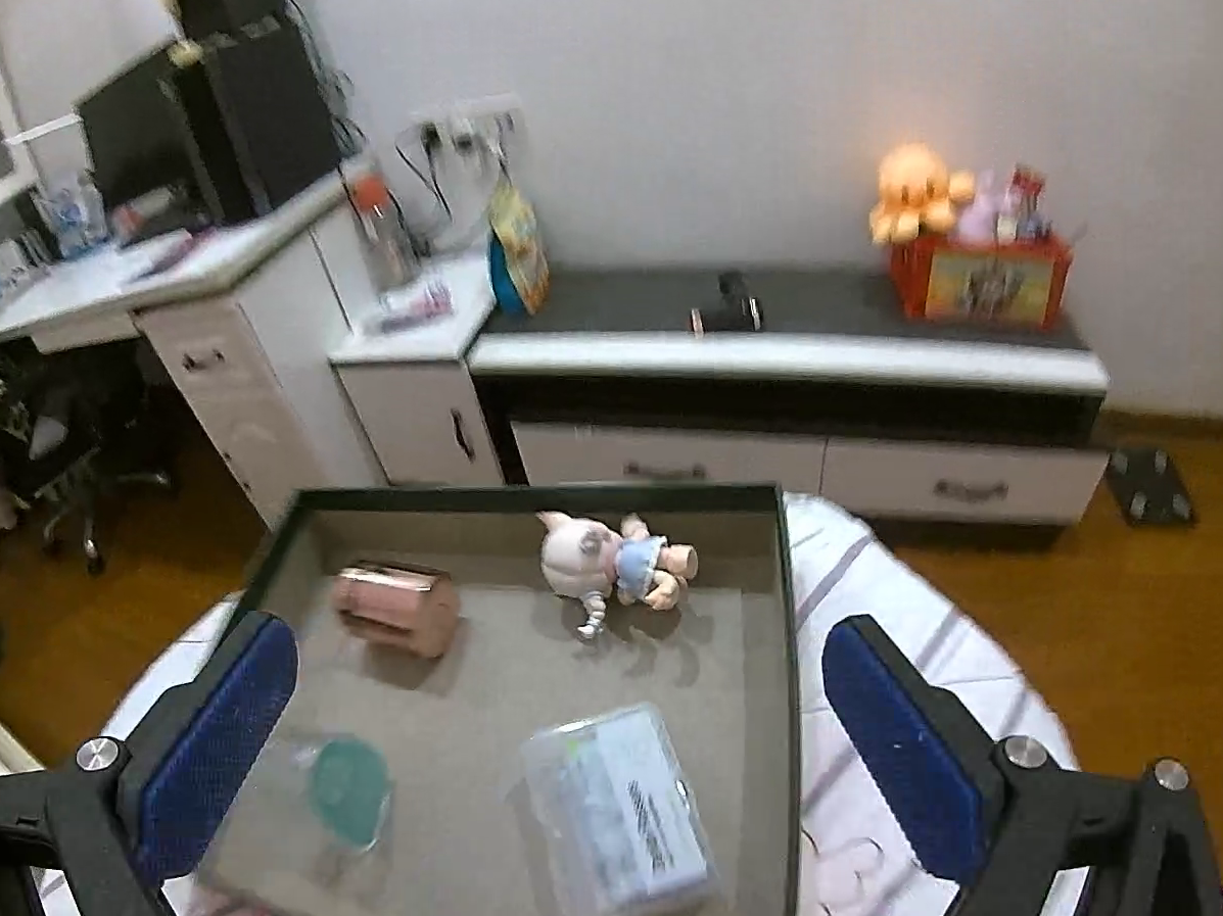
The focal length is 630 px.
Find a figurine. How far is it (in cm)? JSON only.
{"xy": [586, 561], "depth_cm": 30.2}
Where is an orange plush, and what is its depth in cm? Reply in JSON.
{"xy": [922, 196], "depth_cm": 88.6}
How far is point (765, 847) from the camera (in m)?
0.212
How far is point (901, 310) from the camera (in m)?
1.026
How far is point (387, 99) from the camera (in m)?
1.199
